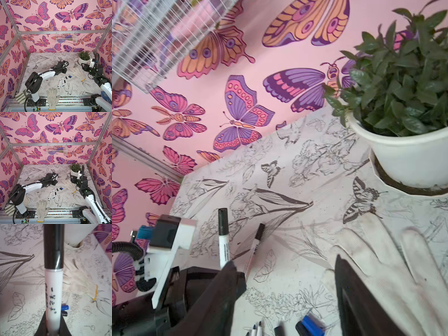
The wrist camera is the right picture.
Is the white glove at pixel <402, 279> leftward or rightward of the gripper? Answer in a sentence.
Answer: The white glove at pixel <402, 279> is positioned to the gripper's right.
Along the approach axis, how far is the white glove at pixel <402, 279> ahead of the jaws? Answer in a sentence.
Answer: Looking down the gripper's axis, the fingertips are behind the white glove at pixel <402, 279> by 10.2cm.
